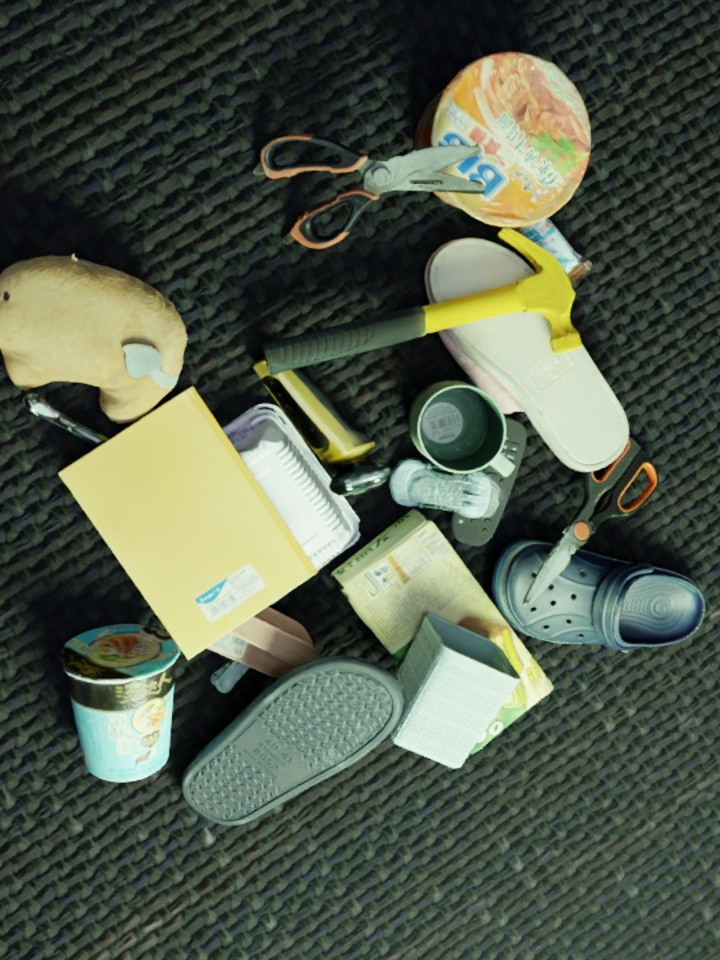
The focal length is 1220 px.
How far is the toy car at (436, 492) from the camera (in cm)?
121.9
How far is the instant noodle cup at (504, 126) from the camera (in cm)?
113.1
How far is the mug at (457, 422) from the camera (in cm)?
117.9
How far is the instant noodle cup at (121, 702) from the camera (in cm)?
115.0
